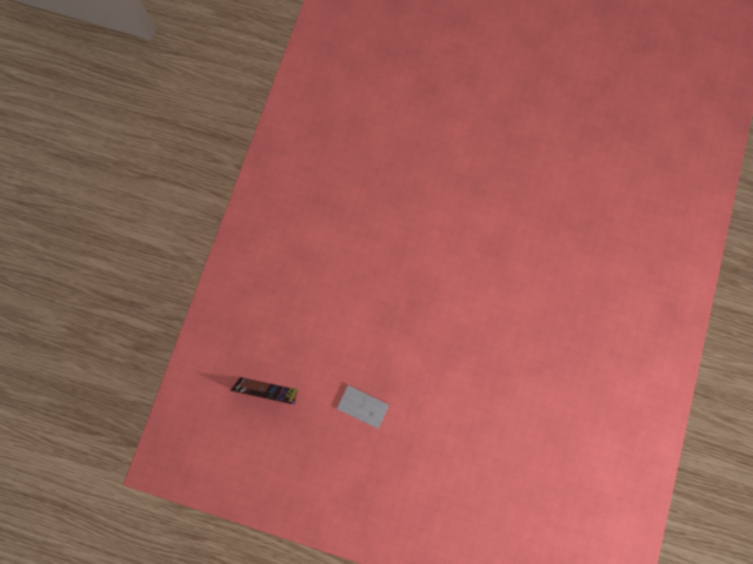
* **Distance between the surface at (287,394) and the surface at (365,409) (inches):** 5 inches
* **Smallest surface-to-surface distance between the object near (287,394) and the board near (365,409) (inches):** 3 inches
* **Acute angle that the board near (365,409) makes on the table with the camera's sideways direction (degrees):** 25 degrees
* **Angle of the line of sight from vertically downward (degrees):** 12 degrees
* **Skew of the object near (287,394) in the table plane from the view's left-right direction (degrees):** 12 degrees
